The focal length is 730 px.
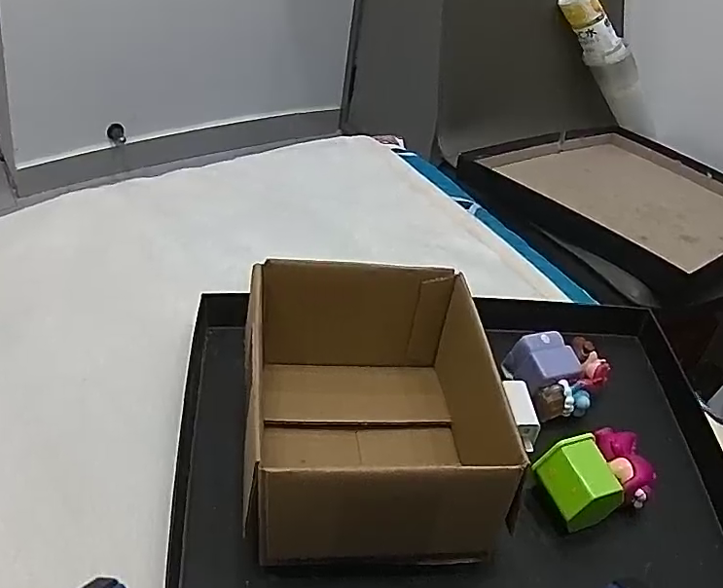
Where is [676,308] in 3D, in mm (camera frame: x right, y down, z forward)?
(356, 7, 769)

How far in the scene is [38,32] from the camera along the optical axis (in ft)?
4.780

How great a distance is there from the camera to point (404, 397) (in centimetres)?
54.6

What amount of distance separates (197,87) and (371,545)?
1.577 meters

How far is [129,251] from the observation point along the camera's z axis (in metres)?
0.692

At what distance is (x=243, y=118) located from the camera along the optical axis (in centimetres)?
189.1

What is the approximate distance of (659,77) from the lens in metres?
1.126

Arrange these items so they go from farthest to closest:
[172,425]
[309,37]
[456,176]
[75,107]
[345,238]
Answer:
1. [309,37]
2. [75,107]
3. [456,176]
4. [345,238]
5. [172,425]

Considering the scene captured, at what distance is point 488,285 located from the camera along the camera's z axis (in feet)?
2.307

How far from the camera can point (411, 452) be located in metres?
0.503

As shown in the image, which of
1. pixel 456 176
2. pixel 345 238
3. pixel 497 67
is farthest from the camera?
pixel 497 67

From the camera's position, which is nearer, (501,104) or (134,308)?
(134,308)

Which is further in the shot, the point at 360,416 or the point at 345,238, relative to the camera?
the point at 345,238

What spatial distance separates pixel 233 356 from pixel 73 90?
1.282 m

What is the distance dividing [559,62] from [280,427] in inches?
33.01

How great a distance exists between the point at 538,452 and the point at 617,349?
0.165 metres

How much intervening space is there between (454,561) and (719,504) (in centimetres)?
23.0

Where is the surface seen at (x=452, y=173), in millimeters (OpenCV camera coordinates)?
(128, -172, 1014)

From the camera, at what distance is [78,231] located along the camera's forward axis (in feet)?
2.332

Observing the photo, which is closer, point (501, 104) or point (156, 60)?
point (501, 104)

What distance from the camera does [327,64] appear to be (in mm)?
1921

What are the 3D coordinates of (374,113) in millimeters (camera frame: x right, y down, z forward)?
(33, -484, 1896)

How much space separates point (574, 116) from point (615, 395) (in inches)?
26.76
